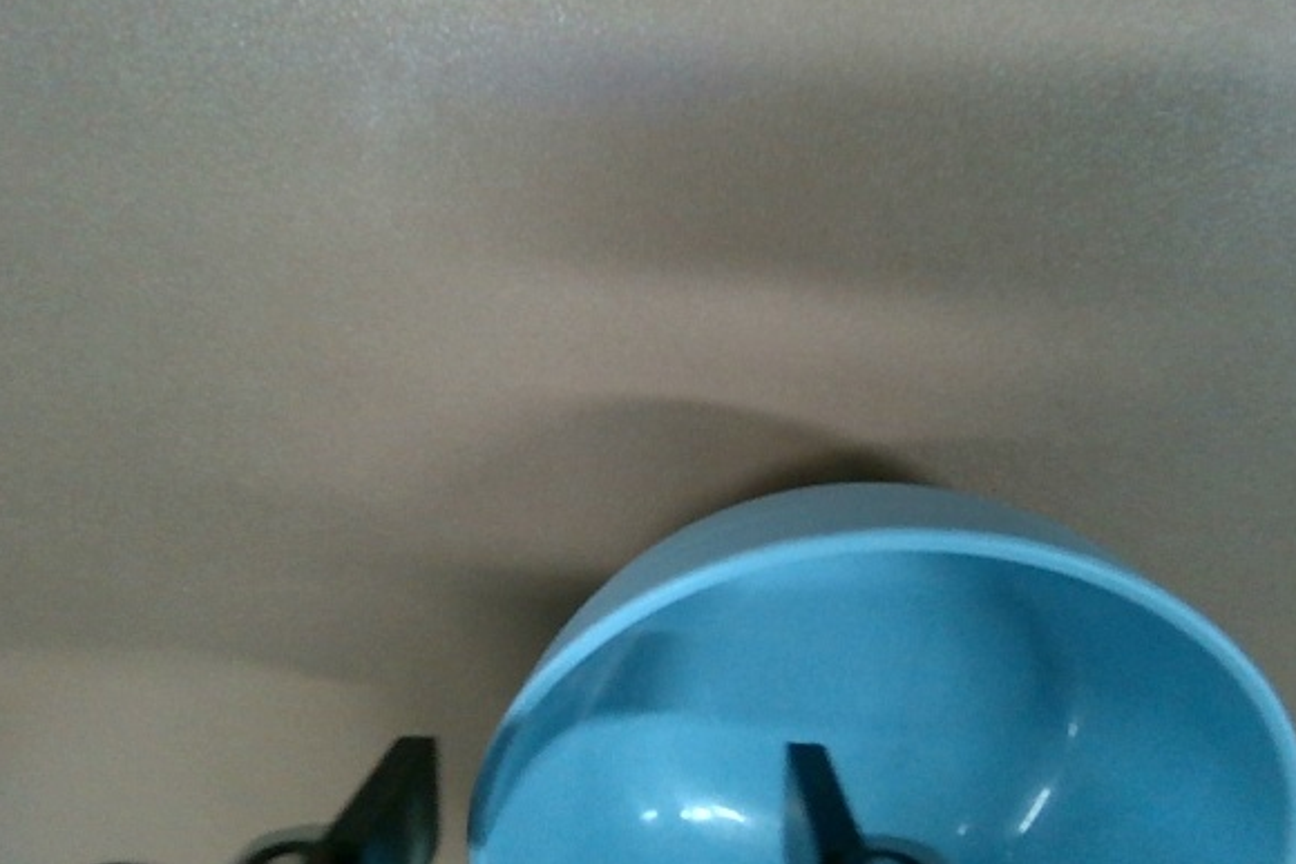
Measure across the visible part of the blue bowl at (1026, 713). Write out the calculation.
Physical span ≈ 11.9 cm
Opposite edges: (487, 756), (1291, 730)
Span in the image = sqrt((1291 - 487)^2 + (756 - 730)^2) = 804 px
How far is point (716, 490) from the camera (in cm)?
17.4
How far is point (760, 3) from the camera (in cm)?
13.6
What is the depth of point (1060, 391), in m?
0.16
